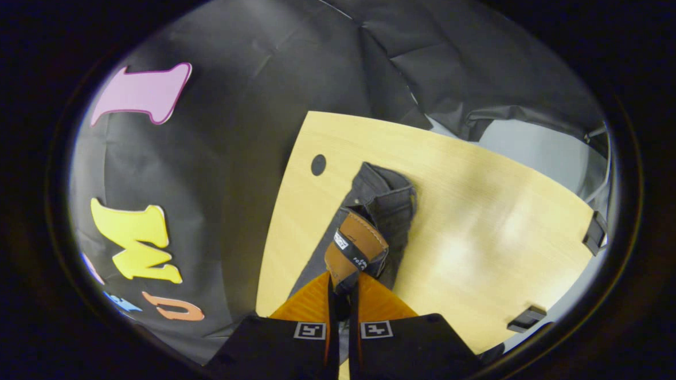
Can you tell how far the jeans at (383, 199) is from the camera? I need it in cm. Tell me briefly. Its depth is about 27.5 centimeters.
In this picture, how far from the camera is the spot at pixel (225, 204)? I need it in cm. Tell me briefly. I'd estimate 43.4 centimeters.
I'd like the distance from the camera to the spot at pixel (360, 93). I need it in cm. Tell me briefly. I'd say 51.4 centimeters.
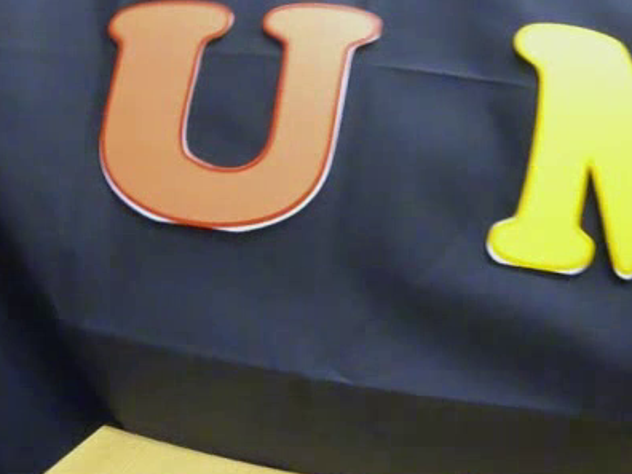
Can you tell how far the spot at pixel (244, 316) is from the camera? I need it in cm. Tell me briefly. Its depth is about 53.7 centimeters.
In this picture, how far from the camera is the spot at pixel (157, 224)? I need it in cm. Tell me briefly. I'd estimate 54.7 centimeters.
I'd like the distance from the camera to the spot at pixel (537, 85). I need it in cm. Tell me briefly. I'd say 47.2 centimeters.
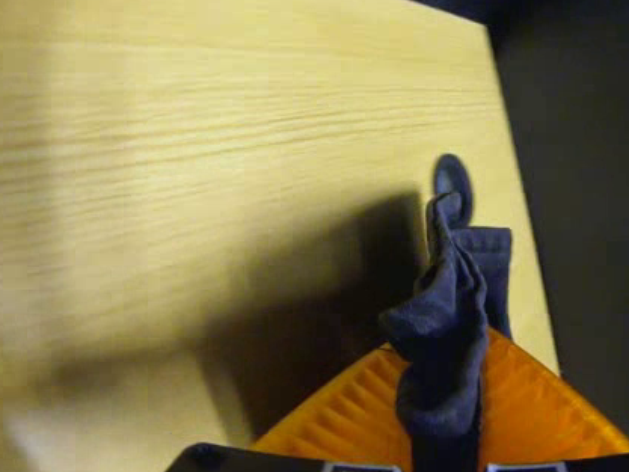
Can you tell how far the spot at pixel (555, 58) is from the camera? I need it in cm. Tell me briefly. Its depth is about 34.3 centimeters.
In this picture, how far from the camera is the spot at pixel (208, 225)? I need it in cm. Tell me briefly. I'd estimate 17.6 centimeters.
I'd like the distance from the camera to the spot at pixel (548, 201). I need it in cm. Tell me briefly. I'd say 39.5 centimeters.
